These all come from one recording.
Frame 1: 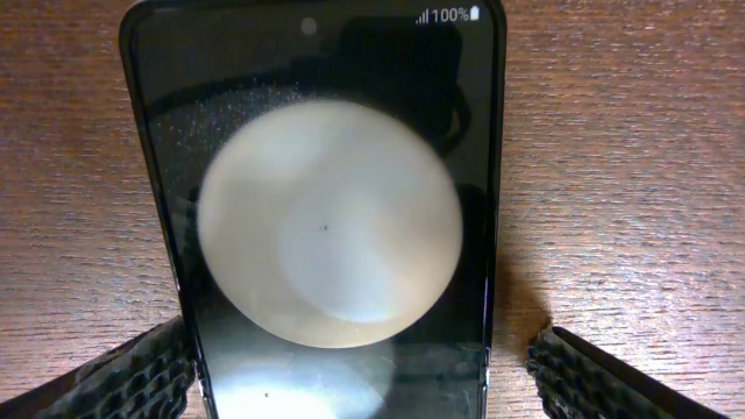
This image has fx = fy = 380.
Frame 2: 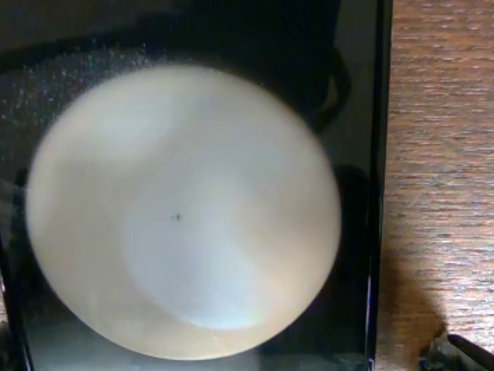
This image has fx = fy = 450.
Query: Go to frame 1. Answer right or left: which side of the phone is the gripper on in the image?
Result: Right.
